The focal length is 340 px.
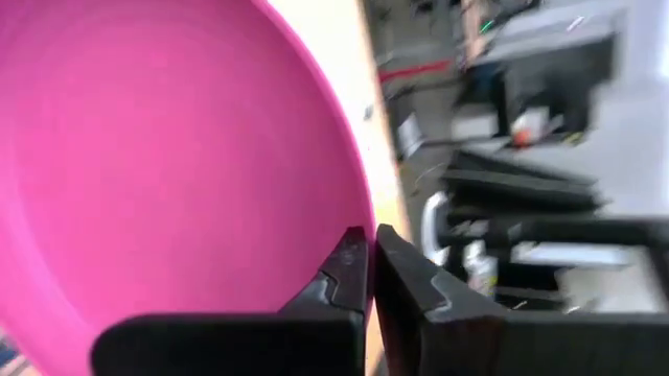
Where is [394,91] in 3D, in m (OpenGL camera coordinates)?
(0.564, 0.858, -3.003)

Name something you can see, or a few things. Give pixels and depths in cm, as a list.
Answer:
- pink plate (158, 178): 13.9 cm

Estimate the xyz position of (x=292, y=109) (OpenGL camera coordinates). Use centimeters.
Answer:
(-1.3, 2.7, -11.4)

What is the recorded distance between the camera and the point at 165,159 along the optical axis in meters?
0.137

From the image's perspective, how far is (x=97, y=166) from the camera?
0.139 metres

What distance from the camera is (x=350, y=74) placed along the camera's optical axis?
0.880m

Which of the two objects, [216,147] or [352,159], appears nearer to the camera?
[352,159]

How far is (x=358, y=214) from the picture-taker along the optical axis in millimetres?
112

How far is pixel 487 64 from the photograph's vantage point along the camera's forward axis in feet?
9.057

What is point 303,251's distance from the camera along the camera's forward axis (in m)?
0.127

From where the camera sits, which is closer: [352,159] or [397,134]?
[352,159]

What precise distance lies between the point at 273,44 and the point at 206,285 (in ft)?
0.332

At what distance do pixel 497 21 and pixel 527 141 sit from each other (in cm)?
96.1

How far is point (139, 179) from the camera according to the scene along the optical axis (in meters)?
0.140

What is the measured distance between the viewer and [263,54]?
0.110 meters

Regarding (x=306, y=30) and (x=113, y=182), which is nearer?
(x=113, y=182)

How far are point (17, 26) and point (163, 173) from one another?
6.9 cm

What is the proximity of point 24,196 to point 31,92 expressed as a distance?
0.143 feet
